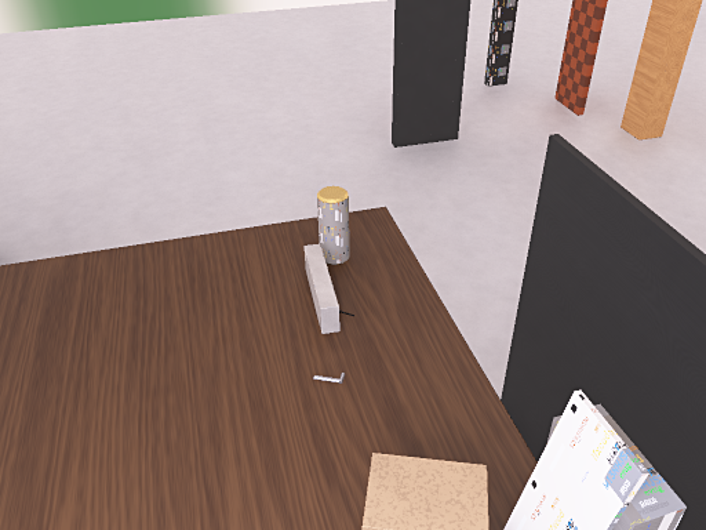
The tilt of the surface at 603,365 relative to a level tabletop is 90 degrees.
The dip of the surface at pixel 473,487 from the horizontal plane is 0 degrees.
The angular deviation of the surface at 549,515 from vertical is 12 degrees.
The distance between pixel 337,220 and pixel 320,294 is 151mm.
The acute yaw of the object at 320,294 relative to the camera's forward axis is 11 degrees.
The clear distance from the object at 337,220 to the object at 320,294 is 12mm.
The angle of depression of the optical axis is 37 degrees.
